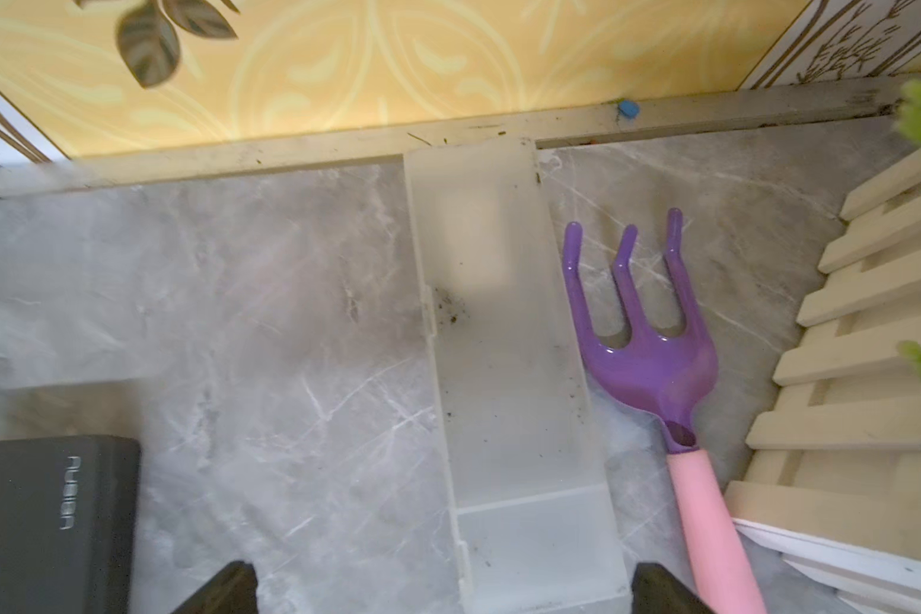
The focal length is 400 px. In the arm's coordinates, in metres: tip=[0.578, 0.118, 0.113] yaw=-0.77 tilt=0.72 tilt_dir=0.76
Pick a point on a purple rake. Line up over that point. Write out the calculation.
Purple rake: pixel (650, 367)
Going straight down, the gripper lands at: (424, 524)
Offset right in the picture ≈ 0.114 m
Offset up in the picture ≈ 0.072 m
Picture right, in the arm's axes = (cos(yaw), sin(yaw)) = (cos(-0.77), sin(-0.77)) = (0.718, -0.696)
Picture up, in the arm's axes = (-sin(yaw), cos(yaw)) = (0.696, 0.718)
Move = offset right * picture right + offset up * picture up = 0.114 * (0.718, -0.696) + 0.072 * (0.696, 0.718) = (0.132, -0.028) m
New position = tip + move = (0.578, 0.118) + (0.132, -0.028) = (0.710, 0.090) m
Distance to move = sqrt(0.132^2 + (-0.028)^2) = 0.135 m
Already lined up (within 0.02 m)? 0.135 >= 0.02, so no
